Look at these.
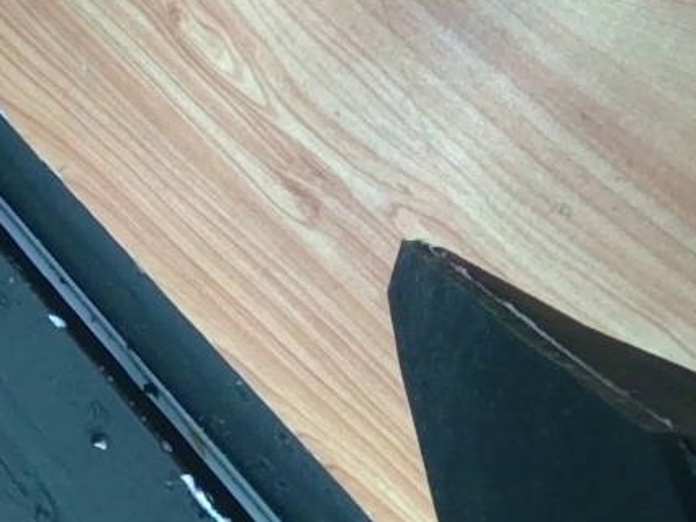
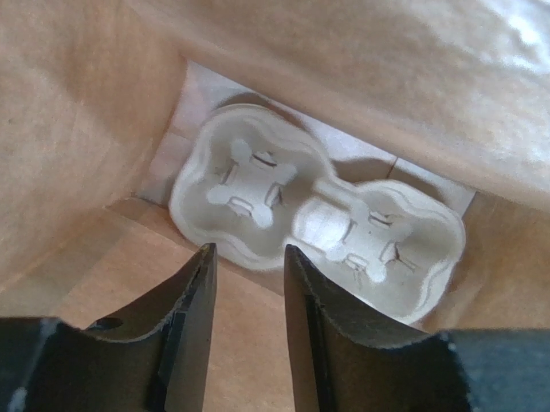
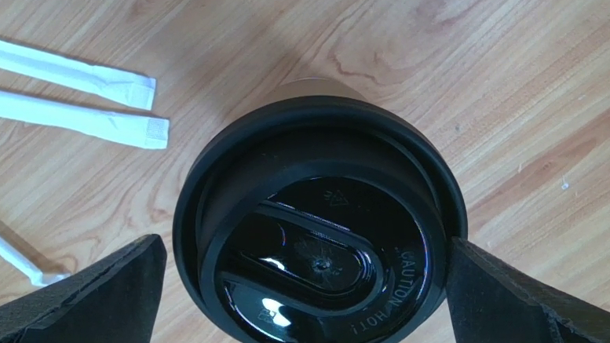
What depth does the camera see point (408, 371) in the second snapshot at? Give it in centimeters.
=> ~4.2cm
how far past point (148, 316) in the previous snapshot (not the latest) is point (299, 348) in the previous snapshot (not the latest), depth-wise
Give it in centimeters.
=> ~2.6cm
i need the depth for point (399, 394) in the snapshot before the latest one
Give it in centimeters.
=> ~4.4cm
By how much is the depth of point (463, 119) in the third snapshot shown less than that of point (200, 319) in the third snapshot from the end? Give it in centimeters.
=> 10.1cm
